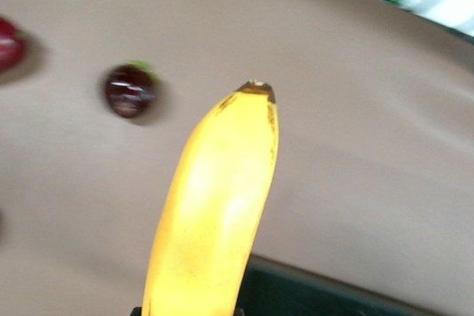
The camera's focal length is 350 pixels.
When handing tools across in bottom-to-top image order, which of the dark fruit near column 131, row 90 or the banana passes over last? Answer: the dark fruit
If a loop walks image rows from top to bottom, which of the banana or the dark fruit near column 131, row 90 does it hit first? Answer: the dark fruit
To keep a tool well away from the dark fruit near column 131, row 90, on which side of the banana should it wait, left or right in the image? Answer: right
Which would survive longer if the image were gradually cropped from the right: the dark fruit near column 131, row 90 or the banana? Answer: the dark fruit
